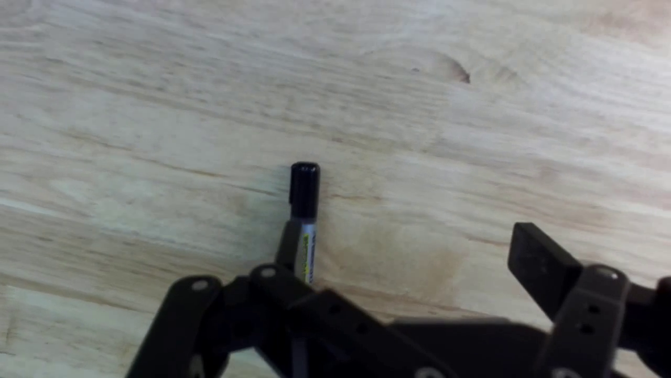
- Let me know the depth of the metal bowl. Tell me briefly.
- This photo doesn't show any metal bowl.
- What's the distance to the spot at (451, 103) from the camera position? Tell me briefly.
- Approximately 25.9 cm.
- I'm trying to figure out if the spot at (580, 300) or the spot at (594, 130) is closer to the camera. Which? Tell me briefly.
- Closer: the spot at (580, 300)
